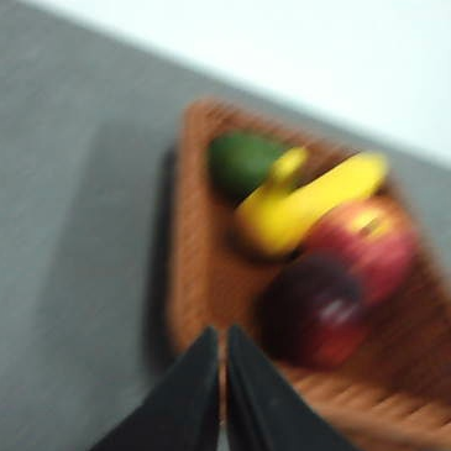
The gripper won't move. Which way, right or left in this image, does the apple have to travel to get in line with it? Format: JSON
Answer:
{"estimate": "left"}
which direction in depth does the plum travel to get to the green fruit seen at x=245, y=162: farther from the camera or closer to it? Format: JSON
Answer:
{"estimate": "farther"}
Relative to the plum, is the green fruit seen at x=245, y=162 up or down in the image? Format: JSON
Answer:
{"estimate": "up"}
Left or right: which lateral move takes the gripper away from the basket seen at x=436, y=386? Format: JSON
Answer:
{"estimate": "left"}
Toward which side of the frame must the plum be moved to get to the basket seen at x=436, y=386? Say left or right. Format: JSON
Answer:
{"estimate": "right"}
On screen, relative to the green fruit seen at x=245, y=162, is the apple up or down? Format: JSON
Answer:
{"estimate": "down"}
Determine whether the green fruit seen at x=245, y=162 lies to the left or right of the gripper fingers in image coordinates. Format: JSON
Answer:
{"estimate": "right"}
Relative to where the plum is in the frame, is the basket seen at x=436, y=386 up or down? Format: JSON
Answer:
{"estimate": "down"}
